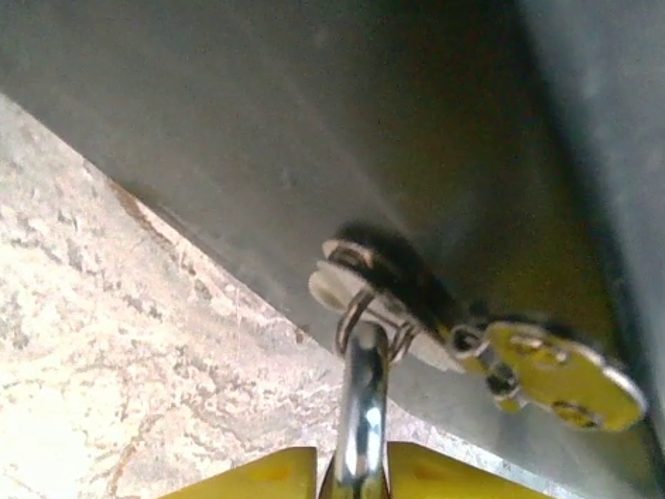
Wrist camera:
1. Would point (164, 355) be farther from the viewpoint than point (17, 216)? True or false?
True.
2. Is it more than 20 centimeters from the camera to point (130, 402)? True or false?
False.
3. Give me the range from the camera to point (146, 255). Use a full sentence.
The estimated depth of point (146, 255) from the camera is 10.3 centimeters.
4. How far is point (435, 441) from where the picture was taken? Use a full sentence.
From the look of it, point (435, 441) is 19.2 centimeters from the camera.
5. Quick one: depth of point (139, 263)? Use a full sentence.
Point (139, 263) sits 10.2 centimeters from the camera.
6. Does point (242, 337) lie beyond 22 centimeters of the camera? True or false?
False.
